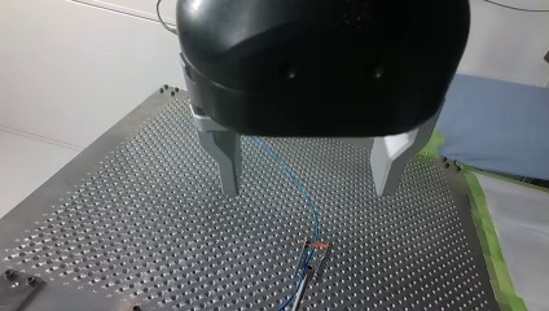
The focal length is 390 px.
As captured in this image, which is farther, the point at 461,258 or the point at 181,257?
the point at 461,258

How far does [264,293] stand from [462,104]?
1.014 metres

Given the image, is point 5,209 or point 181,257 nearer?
point 181,257

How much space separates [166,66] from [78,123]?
0.546 m

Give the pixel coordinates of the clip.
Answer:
[319, 246]

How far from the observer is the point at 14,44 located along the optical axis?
1605 millimetres

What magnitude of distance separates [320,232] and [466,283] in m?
0.261

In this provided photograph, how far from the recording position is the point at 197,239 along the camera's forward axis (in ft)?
2.082

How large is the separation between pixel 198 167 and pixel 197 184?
0.057m

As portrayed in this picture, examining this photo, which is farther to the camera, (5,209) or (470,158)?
(5,209)

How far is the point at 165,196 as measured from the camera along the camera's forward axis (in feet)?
2.311

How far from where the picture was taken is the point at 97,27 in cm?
150.4

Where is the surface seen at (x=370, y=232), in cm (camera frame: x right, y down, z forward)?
(17.1, 12.1, 73.4)

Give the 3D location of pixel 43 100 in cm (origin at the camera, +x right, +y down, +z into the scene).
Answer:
(-103.4, -29.6, 173.3)

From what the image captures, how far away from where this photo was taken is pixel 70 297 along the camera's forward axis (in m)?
0.507

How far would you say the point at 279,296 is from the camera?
574mm

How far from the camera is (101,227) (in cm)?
61.5

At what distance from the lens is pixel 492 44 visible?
1362 mm
